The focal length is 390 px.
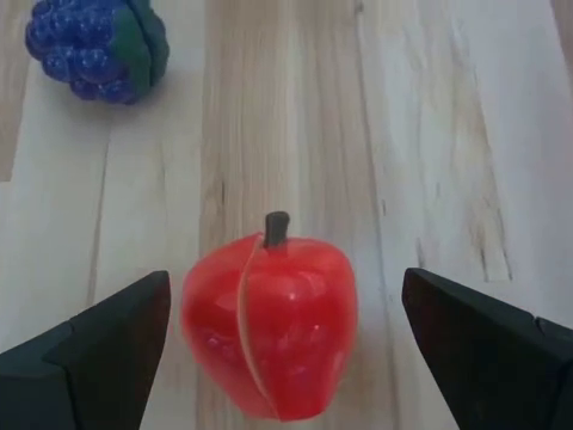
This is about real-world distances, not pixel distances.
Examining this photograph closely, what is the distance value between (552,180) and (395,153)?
0.070m

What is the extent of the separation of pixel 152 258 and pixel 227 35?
11.7cm

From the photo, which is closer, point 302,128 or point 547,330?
point 547,330

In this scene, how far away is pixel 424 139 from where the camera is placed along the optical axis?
0.608 ft

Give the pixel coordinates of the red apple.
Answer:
[270,306]

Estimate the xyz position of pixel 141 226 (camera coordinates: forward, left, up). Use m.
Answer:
(0.165, 0.064, -0.005)

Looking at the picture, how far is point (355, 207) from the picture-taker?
0.572ft

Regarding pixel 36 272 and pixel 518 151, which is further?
pixel 518 151

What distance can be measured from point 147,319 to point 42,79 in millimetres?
159

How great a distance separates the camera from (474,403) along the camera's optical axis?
0.082 metres

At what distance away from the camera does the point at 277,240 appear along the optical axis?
12.7cm

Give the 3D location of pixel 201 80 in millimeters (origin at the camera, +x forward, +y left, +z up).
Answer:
(186, 42, 65)

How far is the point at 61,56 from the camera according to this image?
146mm

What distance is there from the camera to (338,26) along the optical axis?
0.654 ft

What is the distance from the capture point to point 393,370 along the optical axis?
15.7cm

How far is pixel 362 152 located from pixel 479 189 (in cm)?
5.4

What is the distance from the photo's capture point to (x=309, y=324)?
110 mm
